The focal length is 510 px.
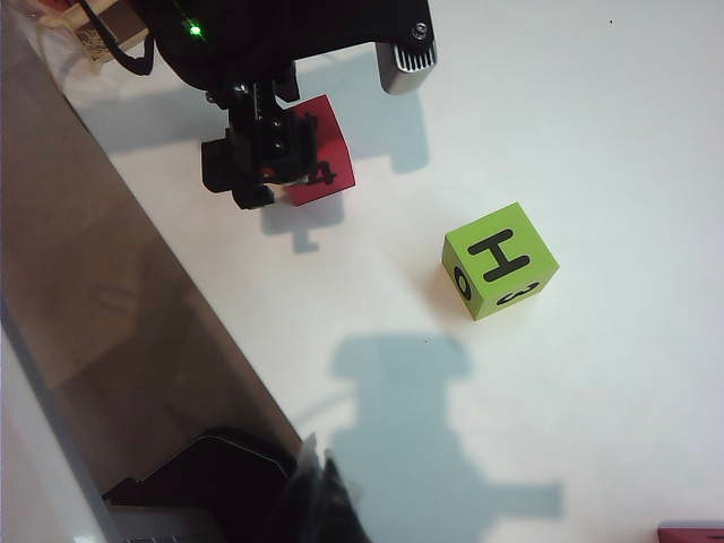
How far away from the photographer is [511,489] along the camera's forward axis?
31.7 centimetres

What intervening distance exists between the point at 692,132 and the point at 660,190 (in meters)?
0.058

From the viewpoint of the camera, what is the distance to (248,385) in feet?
3.660

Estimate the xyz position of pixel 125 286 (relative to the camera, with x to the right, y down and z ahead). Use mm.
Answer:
(-576, 40, 1223)

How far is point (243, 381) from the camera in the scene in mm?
1119

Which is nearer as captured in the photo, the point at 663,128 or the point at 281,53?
the point at 281,53

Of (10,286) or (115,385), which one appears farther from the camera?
(10,286)

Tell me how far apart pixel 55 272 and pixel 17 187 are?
292mm

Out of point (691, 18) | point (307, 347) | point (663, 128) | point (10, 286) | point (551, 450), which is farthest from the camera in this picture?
point (10, 286)

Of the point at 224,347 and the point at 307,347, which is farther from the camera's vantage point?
the point at 224,347

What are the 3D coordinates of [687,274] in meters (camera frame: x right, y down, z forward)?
(0.218, 0.003, 0.353)

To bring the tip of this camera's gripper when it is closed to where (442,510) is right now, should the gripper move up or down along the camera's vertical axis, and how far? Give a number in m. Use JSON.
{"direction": "down", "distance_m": 0.110}

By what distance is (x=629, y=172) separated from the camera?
0.383m

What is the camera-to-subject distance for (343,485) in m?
0.324

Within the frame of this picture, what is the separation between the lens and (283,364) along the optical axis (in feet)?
1.169

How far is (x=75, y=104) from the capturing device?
17.89 inches

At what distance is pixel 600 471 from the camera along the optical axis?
0.316 meters

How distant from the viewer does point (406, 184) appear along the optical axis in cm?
39.7

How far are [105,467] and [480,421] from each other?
103.4 cm

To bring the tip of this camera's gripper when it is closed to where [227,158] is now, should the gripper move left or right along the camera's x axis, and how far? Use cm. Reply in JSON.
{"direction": "left", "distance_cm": 6.3}

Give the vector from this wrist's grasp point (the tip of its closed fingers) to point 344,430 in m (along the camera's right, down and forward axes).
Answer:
(-0.007, 0.068, 0.242)

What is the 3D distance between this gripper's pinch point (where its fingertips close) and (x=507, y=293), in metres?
0.244

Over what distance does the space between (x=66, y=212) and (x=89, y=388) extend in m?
0.465

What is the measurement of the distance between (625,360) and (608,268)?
64 millimetres

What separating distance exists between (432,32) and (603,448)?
0.860 ft

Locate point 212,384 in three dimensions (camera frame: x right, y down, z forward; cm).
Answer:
(-34.1, 24.9, 112.5)

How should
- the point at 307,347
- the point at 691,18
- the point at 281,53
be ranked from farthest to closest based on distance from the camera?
1. the point at 691,18
2. the point at 307,347
3. the point at 281,53
